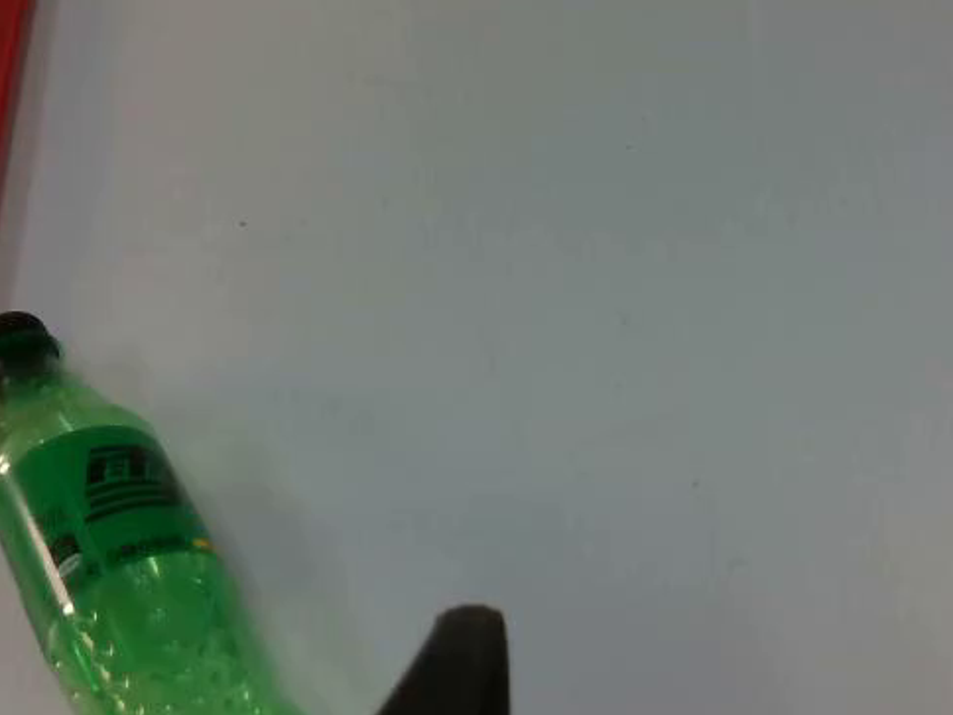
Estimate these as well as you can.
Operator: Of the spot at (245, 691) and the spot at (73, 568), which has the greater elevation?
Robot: Of the spot at (245, 691) and the spot at (73, 568), the spot at (73, 568) is higher.
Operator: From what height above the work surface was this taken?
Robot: The lens's height over the work surface is 38.6 centimetres.
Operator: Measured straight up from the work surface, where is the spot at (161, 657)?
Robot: The spot at (161, 657) is 4.5 centimetres above the work surface.
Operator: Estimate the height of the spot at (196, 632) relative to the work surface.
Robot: The spot at (196, 632) is 4.3 centimetres above the work surface.
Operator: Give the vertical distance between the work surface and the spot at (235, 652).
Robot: Relative to the work surface, the height of the spot at (235, 652) is 3.0 centimetres.
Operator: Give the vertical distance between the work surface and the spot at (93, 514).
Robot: Relative to the work surface, the height of the spot at (93, 514) is 5.9 centimetres.
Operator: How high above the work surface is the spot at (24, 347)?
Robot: Relative to the work surface, the height of the spot at (24, 347) is 4.2 centimetres.
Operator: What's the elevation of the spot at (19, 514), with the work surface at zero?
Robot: The spot at (19, 514) is 5.4 centimetres above the work surface.
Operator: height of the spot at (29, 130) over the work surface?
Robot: Measured up from the work surface, the spot at (29, 130) is at 0.0 centimetres.
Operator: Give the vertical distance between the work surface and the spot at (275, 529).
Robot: Relative to the work surface, the height of the spot at (275, 529) is 0.0 centimetres.
